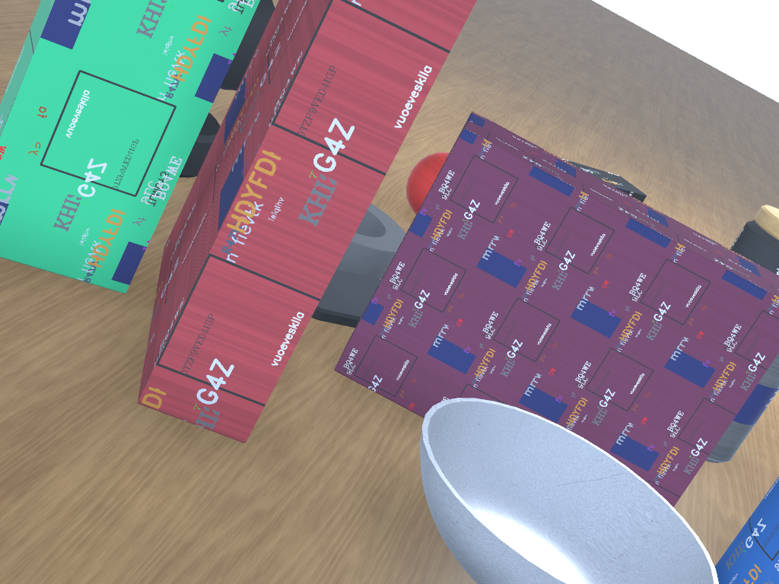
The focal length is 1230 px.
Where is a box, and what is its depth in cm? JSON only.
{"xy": [567, 309], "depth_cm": 68.9}
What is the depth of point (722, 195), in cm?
206.3
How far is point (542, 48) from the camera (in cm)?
270.6
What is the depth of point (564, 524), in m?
0.66
